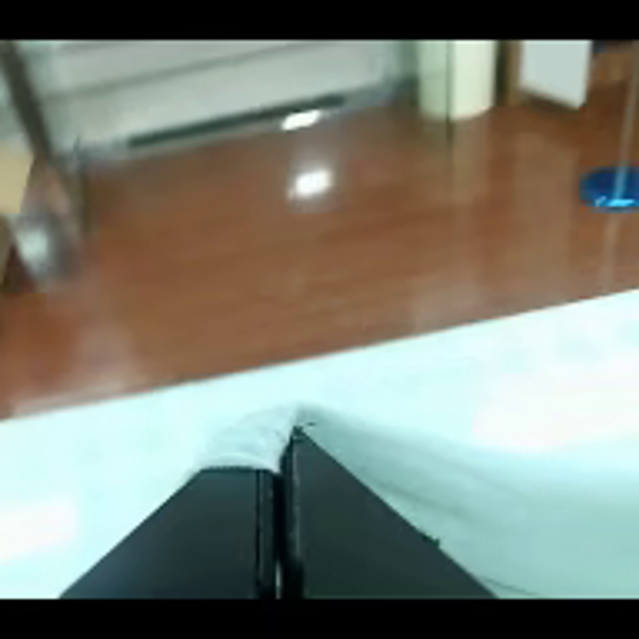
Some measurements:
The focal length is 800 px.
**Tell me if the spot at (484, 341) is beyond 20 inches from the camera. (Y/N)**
Y.

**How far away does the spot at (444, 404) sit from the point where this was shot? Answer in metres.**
About 0.962 metres.

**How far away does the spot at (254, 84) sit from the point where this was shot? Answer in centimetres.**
About 242.7 centimetres.

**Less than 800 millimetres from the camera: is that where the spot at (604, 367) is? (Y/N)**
N.

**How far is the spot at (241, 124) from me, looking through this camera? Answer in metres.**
About 2.485 metres.

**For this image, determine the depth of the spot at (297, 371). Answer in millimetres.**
About 1029 millimetres.

